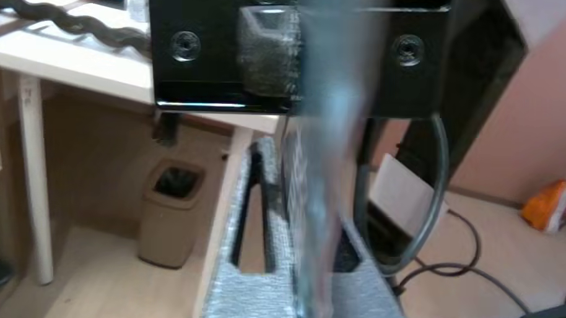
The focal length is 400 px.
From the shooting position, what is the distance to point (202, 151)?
1.935 meters

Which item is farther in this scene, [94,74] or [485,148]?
[485,148]

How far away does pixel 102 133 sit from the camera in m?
1.821

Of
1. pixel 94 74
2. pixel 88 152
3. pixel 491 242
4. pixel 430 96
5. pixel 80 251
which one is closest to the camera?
pixel 430 96

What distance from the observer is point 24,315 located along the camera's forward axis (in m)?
1.012

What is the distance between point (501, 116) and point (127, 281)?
1850 millimetres

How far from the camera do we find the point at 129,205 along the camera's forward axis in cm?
147.6

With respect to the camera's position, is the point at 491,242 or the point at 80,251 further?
the point at 491,242

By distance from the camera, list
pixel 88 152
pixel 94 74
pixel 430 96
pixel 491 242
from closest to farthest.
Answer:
pixel 430 96, pixel 94 74, pixel 88 152, pixel 491 242

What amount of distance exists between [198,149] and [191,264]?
729 mm

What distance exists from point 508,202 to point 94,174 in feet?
6.989

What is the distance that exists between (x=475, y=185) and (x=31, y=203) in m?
2.125

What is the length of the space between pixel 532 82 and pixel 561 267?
872 mm

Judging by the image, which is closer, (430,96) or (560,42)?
(430,96)

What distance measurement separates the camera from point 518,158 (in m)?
2.170

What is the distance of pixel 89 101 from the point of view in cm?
200.5

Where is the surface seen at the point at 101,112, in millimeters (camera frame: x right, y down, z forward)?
(-919, -232, 1963)

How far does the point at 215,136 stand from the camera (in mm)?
2098

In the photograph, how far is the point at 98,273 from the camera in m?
1.196

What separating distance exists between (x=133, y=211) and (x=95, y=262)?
0.893ft

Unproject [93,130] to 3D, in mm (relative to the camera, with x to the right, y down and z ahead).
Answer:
(-885, -131, 1811)

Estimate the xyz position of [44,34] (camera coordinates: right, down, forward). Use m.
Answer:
(-0.508, -0.266, 0.816)

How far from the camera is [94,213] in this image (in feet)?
4.551
